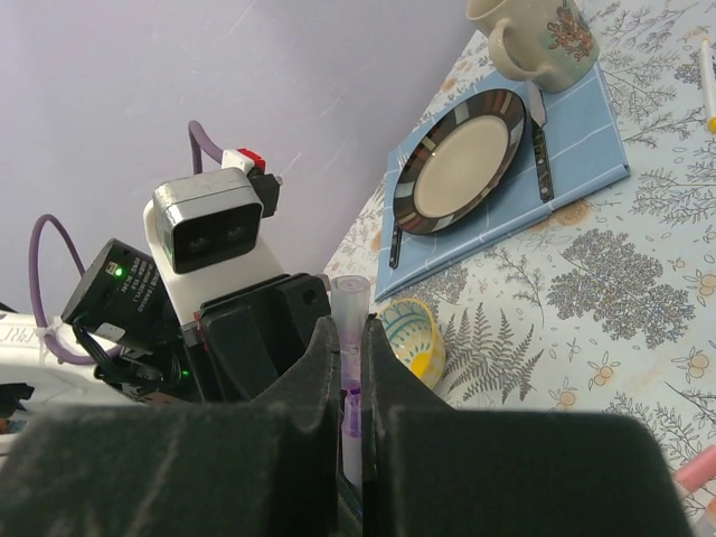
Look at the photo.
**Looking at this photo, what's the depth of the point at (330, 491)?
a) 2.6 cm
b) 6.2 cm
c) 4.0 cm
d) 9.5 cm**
b) 6.2 cm

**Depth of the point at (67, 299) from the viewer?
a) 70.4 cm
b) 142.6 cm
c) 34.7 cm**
a) 70.4 cm

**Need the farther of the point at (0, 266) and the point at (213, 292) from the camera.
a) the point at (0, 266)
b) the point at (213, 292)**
a) the point at (0, 266)

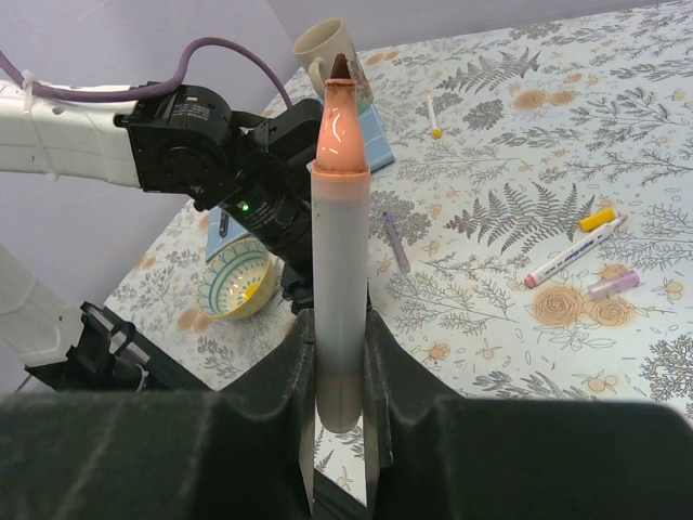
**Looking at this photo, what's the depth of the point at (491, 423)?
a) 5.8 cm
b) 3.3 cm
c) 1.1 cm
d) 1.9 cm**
b) 3.3 cm

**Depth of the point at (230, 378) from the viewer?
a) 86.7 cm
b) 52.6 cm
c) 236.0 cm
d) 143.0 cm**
b) 52.6 cm

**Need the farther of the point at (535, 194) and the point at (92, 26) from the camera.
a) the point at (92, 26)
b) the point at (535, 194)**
a) the point at (92, 26)

